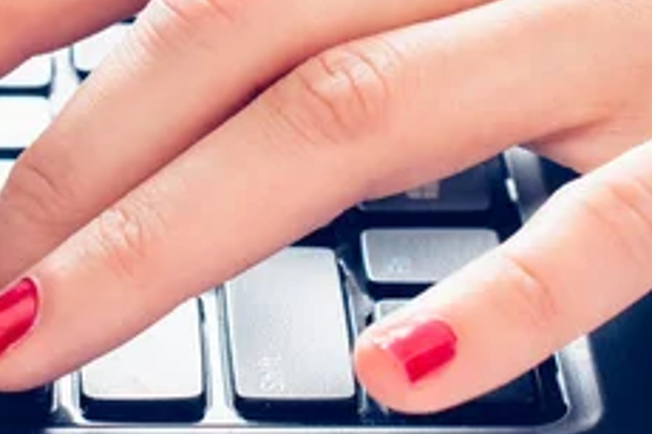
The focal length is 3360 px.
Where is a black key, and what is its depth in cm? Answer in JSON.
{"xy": [290, 336], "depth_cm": 40.0}
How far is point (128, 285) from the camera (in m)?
0.392
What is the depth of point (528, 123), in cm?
41.5
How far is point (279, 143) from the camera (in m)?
0.404
